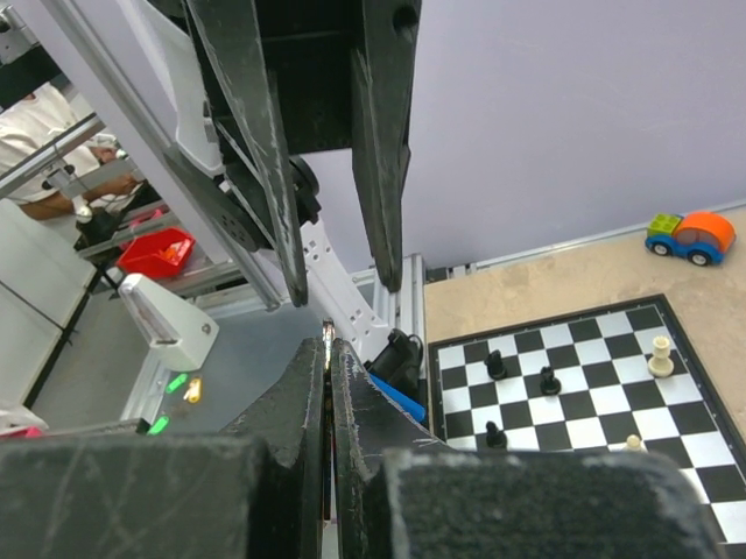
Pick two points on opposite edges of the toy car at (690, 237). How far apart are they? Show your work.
Real span ≈ 6.4 cm
Edge pixels: (690, 214), (690, 261)
Apparent span = 261 − 214 = 47 px
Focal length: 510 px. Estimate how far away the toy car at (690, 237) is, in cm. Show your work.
Distance from the camera = focal length × real span / apparent span = 510 × 6.4 / 47 = 69.4 cm
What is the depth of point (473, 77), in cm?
69.9
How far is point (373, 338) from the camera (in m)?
0.599
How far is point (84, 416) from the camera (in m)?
2.303
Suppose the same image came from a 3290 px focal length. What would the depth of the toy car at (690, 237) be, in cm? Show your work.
Distance from the camera = focal length × real span / apparent span = 3290 × 6.4 / 47 = 448.0 cm
